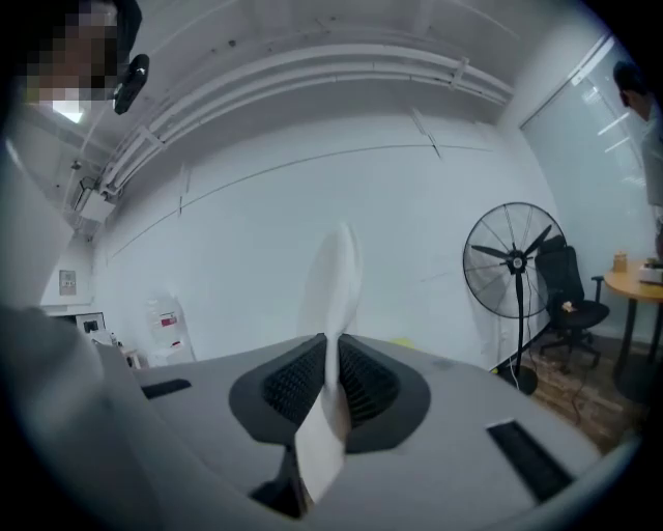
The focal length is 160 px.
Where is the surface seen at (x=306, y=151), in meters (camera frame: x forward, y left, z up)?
(1.184, 0.232, 0.942)

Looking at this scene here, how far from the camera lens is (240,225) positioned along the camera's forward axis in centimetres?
115.2

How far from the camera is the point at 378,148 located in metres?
1.153

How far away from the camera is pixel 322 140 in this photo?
1189mm

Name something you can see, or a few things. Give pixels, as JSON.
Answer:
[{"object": "cushion", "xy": [340, 272]}]

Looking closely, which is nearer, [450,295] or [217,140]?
[450,295]

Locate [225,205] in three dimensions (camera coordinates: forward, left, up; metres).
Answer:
(1.180, 0.948, 0.487)

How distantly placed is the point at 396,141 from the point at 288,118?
1099 mm

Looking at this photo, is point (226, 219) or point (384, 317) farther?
point (226, 219)

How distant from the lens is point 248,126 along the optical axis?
4.182 feet

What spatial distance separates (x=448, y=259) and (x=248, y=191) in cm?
171.4

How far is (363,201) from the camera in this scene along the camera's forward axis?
1.115 meters

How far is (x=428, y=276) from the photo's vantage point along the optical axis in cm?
104.5

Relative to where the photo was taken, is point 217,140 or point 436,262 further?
point 217,140

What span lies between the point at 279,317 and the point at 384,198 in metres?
1.186

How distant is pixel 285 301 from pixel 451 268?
1273 mm

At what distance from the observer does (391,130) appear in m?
1.170

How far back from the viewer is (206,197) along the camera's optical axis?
47.53 inches
